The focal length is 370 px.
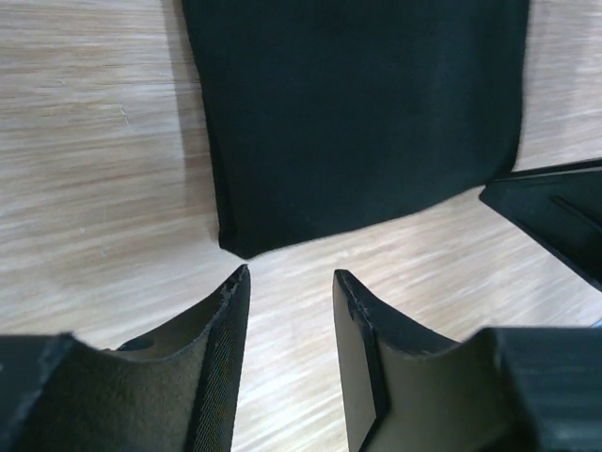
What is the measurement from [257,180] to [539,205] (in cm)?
15.8

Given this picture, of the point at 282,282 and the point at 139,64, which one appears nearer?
the point at 139,64

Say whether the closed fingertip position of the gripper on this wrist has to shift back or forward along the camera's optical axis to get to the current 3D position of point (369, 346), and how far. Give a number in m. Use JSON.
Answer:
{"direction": "back", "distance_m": 0.069}

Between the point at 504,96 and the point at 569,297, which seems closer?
the point at 504,96

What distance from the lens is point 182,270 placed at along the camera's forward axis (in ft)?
0.538

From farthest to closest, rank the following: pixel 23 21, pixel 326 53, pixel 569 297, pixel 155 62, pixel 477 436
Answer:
pixel 569 297 → pixel 326 53 → pixel 155 62 → pixel 23 21 → pixel 477 436

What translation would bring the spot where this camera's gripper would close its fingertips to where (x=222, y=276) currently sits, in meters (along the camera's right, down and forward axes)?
(-0.034, 0.005, 0.026)

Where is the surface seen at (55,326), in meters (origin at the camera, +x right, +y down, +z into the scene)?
(-0.097, 0.039, 0.144)

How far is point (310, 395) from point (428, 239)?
129mm

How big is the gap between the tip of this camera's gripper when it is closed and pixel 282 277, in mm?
47

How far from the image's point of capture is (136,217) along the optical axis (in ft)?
0.480

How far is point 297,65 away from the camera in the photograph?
150mm

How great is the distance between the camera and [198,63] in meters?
0.137

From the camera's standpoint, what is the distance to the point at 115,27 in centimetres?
12.3

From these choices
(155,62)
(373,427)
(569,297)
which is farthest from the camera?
(569,297)

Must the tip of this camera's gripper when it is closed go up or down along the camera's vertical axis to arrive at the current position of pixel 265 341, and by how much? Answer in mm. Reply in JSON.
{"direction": "down", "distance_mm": 44}

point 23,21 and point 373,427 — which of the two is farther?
point 23,21

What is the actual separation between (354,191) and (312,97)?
5.1 cm

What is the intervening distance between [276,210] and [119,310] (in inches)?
3.11

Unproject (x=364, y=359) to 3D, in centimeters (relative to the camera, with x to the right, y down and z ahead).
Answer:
(1.4, 3.0, 8.4)

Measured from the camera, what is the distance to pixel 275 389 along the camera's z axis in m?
0.220

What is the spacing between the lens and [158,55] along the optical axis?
0.132 m

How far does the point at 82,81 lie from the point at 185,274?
3.34 inches

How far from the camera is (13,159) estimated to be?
0.120 meters

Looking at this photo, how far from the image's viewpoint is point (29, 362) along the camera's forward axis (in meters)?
0.032

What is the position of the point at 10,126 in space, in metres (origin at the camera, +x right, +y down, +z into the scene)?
(-0.093, -0.032, 0.117)

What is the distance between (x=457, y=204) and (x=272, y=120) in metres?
0.159
